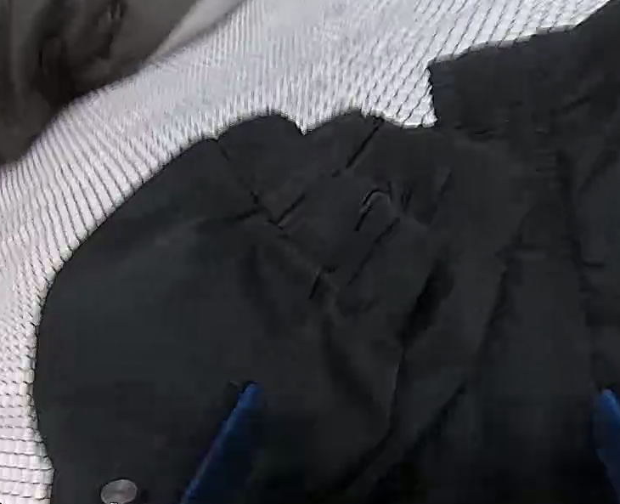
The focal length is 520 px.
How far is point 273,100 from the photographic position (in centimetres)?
25.9

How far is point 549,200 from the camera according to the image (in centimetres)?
15.5

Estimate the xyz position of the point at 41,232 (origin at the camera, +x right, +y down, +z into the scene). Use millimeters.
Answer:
(-173, -13, 300)

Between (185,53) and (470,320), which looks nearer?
(470,320)

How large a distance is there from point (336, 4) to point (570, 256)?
0.807 feet

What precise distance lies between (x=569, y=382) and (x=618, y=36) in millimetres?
144

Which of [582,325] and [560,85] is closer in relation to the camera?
[582,325]

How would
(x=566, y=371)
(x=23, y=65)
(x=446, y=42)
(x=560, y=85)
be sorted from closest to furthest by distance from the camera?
(x=566, y=371) → (x=560, y=85) → (x=446, y=42) → (x=23, y=65)

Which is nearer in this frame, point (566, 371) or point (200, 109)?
point (566, 371)

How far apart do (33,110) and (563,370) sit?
0.490 metres

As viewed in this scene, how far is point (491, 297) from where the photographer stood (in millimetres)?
142

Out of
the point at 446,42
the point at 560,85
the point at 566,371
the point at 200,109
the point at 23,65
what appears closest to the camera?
the point at 566,371

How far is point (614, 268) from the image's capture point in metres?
0.134

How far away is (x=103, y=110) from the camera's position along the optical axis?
0.386 meters

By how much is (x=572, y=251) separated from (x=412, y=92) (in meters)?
0.105

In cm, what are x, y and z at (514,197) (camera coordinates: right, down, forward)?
(6.5, -1.8, 15.7)

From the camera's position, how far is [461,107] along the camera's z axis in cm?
18.8

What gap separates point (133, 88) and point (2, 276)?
0.176m

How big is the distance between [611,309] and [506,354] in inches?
1.33

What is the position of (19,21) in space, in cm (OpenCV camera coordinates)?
(-26.3, -19.3, 36.8)

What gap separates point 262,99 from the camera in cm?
26.6

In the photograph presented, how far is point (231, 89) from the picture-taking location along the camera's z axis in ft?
0.962

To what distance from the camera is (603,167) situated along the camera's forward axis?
154mm
